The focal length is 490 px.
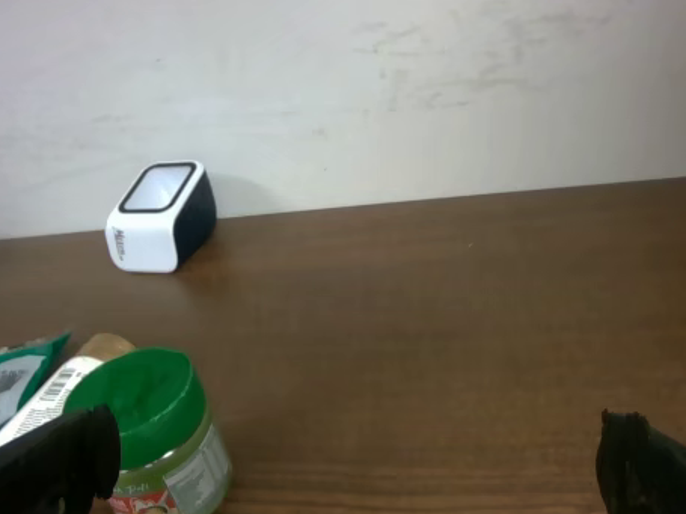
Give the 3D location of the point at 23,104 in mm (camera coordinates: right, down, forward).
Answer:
(-396, -189, 603)

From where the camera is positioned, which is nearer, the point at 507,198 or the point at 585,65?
the point at 585,65

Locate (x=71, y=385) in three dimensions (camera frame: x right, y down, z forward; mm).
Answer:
(-178, 84, 319)

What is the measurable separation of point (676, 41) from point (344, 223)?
0.404 meters

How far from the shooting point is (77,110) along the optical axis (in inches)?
23.63

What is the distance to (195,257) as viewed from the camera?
0.567 m

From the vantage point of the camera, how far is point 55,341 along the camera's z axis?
40.1cm

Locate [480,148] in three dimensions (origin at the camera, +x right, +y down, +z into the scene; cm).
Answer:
(16.4, -13.0, 58.4)

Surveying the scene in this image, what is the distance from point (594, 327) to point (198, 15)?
0.503m

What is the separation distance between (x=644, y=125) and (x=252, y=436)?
54.0cm

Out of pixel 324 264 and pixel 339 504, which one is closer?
pixel 339 504

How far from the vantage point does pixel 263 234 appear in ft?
1.958

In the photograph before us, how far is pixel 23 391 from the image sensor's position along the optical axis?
13.82 inches

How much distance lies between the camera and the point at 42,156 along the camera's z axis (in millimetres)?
634

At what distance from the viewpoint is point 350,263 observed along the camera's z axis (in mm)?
508

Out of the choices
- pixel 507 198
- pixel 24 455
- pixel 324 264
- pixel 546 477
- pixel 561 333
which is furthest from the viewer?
pixel 507 198

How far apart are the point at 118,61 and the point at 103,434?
0.581 metres

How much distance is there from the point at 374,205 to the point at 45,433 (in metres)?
0.567

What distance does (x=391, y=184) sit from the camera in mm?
616

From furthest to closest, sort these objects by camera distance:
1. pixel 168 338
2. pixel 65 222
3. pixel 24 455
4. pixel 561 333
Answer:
pixel 65 222, pixel 168 338, pixel 561 333, pixel 24 455

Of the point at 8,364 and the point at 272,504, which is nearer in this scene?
the point at 272,504

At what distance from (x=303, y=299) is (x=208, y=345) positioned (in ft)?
0.313

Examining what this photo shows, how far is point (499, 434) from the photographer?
0.969ft
